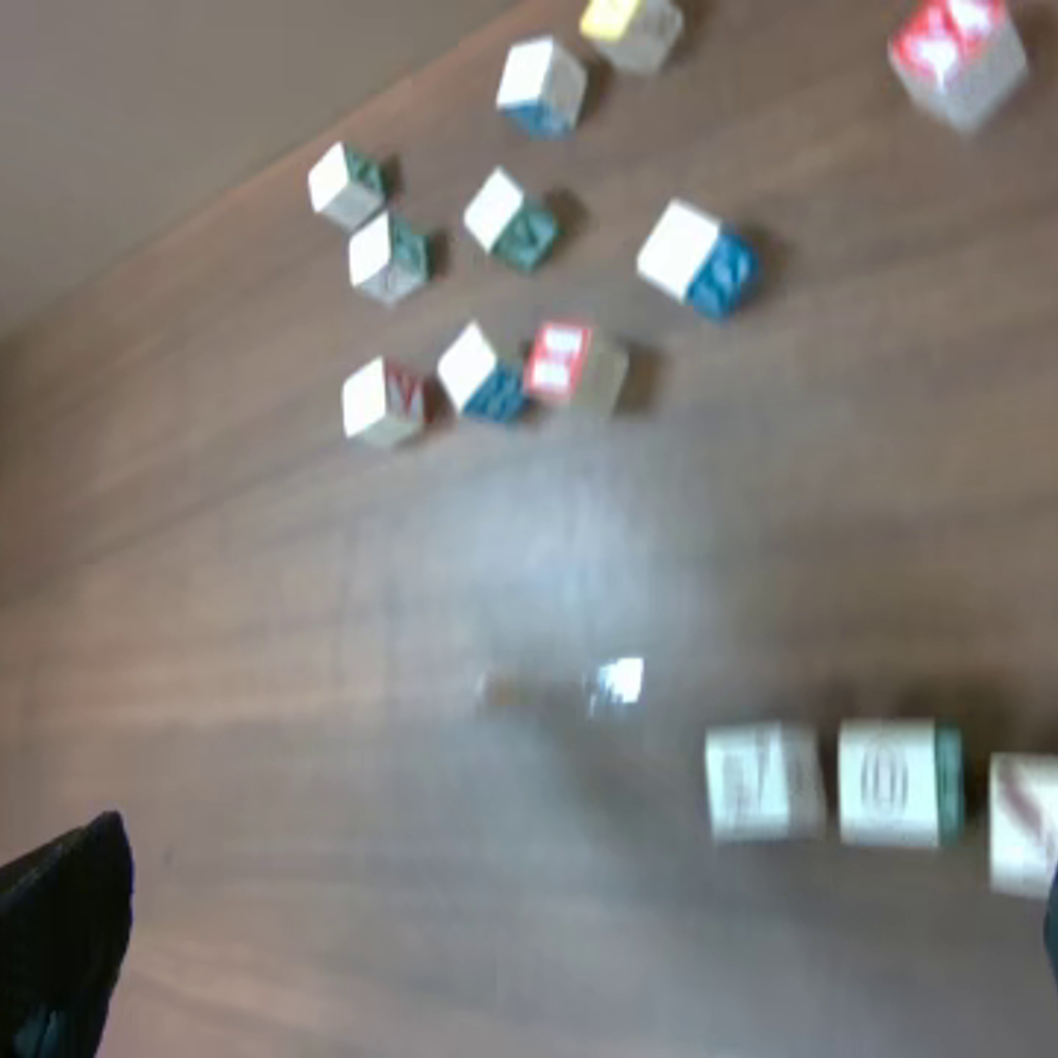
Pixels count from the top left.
Between the blue-marked cube at (695, 260) and the wooden cube at (903, 753), which would min() with key set to pixel x return, the blue-marked cube at (695, 260) or the wooden cube at (903, 753)?
The blue-marked cube

When swapping the blue-marked cube at (695, 260) and the wooden cube at (903, 753), which object travels toward the left of the frame: the blue-marked cube at (695, 260) or the wooden cube at (903, 753)?
The wooden cube

To drag a selection box from the center of the pale block at (759, 759) to the center of the blue-marked cube at (695, 260) in top-origin pixel coordinates, would the y displacement be negative or positive?
Negative

